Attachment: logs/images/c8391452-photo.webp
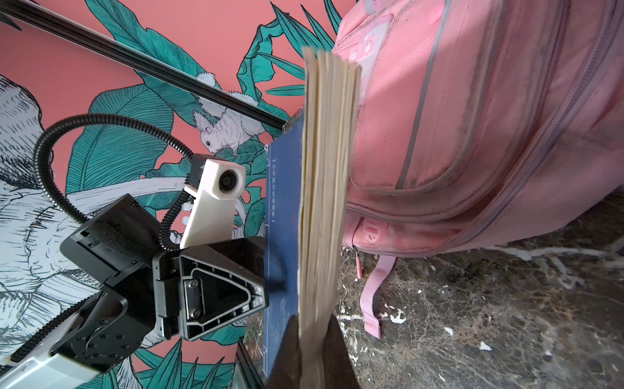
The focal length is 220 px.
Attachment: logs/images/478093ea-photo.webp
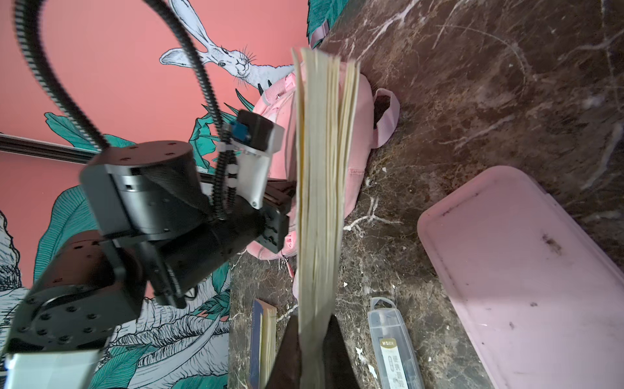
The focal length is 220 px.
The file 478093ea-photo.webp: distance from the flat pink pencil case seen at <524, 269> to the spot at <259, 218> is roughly 23 centimeters
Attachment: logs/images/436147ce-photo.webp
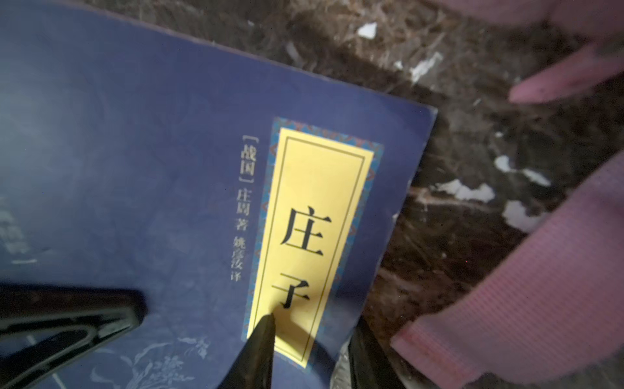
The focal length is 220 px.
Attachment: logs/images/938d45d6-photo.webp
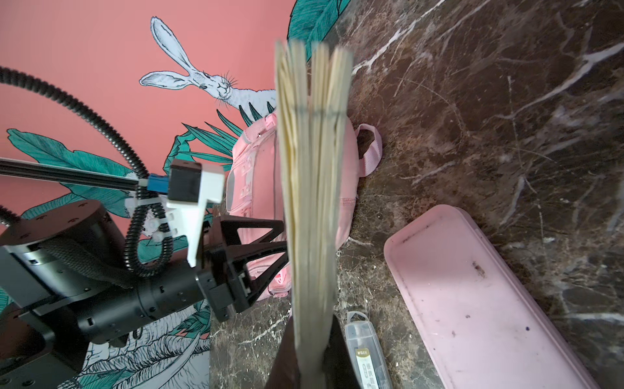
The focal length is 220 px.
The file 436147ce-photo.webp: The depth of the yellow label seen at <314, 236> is 8 centimeters.
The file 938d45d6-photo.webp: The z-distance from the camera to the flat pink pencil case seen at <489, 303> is 17 centimeters.
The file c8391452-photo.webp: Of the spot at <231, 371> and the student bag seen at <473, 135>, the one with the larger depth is the spot at <231, 371>.
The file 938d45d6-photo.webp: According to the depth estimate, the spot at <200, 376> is 75 centimeters from the camera.
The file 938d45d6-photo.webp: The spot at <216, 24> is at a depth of 43 centimeters.
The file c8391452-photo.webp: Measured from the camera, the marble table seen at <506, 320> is 17 centimeters away.
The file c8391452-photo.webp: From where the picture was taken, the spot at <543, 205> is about 14 centimeters away.
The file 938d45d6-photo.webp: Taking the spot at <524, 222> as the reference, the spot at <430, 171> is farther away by 6 centimeters.
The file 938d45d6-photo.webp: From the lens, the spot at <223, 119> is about 64 centimeters away.
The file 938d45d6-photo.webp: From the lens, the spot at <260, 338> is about 50 centimeters away.
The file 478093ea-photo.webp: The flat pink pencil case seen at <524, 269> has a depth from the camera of 14 centimeters.
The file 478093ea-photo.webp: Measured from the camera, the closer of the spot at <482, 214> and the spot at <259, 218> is the spot at <482, 214>.
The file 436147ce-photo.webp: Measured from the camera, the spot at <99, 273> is 9 centimeters away.
